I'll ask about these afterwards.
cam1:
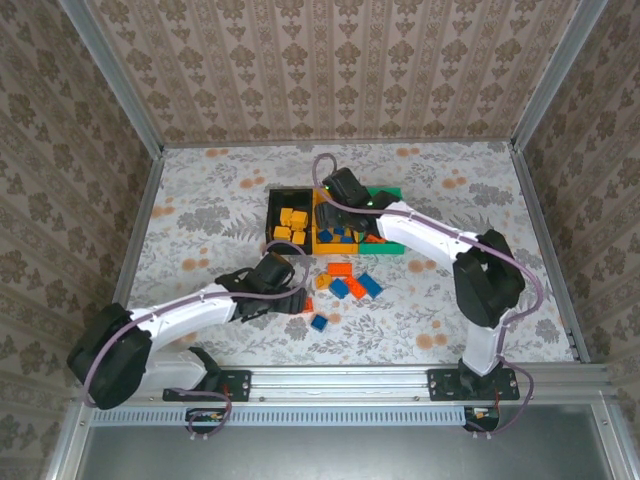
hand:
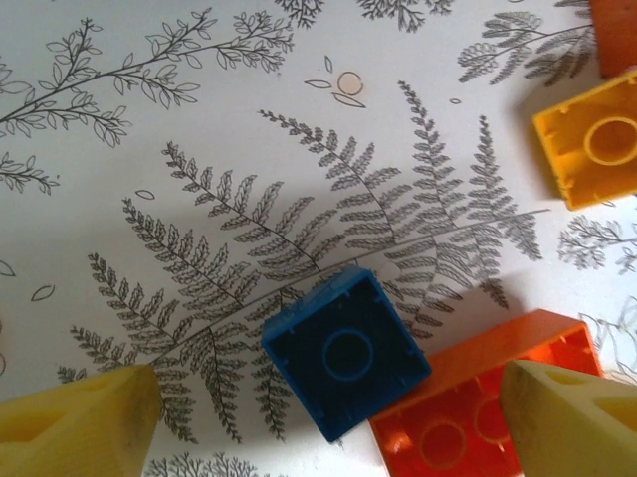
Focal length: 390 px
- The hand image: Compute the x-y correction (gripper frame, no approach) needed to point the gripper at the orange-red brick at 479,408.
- Right by 4.0 cm / down by 1.3 cm
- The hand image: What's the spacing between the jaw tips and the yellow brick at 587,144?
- 9.9 cm
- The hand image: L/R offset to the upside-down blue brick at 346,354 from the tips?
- Right by 0.5 cm
